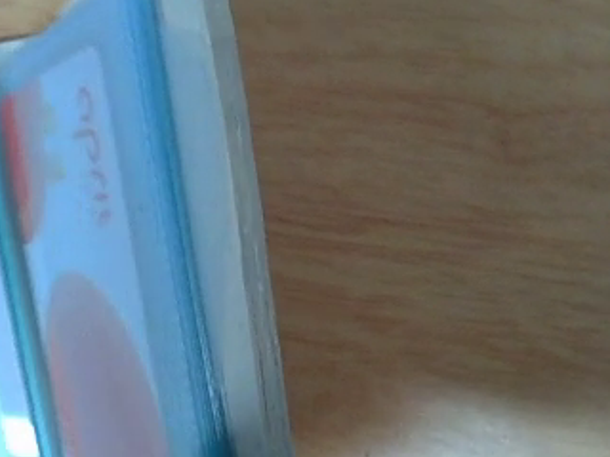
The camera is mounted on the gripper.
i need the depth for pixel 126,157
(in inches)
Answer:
4.4 inches from the camera.
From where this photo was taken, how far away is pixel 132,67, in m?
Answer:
Around 0.106 meters.
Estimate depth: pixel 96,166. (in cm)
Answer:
It's about 11.8 centimeters away.
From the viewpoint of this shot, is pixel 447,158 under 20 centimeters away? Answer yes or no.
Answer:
Yes.
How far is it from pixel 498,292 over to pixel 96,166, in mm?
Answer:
Roughly 69 millimeters.
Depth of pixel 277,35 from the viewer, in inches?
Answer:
5.2 inches or so.
